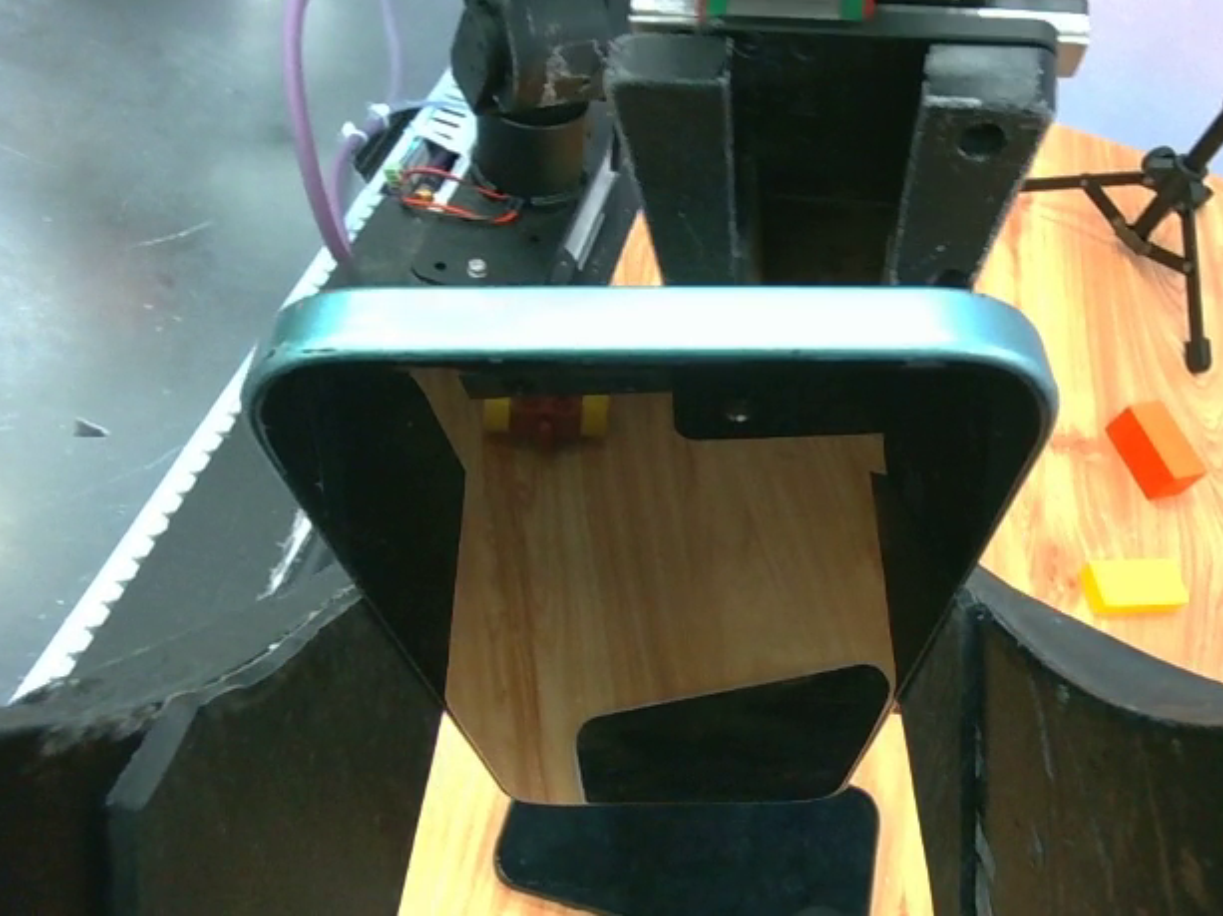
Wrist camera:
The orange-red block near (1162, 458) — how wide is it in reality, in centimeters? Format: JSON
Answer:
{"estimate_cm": 4}
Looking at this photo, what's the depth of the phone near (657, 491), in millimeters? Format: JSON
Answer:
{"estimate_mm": 82}
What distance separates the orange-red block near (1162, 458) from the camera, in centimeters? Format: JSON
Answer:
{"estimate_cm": 47}
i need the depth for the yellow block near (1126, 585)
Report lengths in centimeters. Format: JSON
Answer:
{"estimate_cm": 43}
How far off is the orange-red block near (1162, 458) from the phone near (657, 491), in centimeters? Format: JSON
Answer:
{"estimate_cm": 47}
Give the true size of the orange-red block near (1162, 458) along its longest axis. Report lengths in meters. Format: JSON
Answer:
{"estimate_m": 0.05}
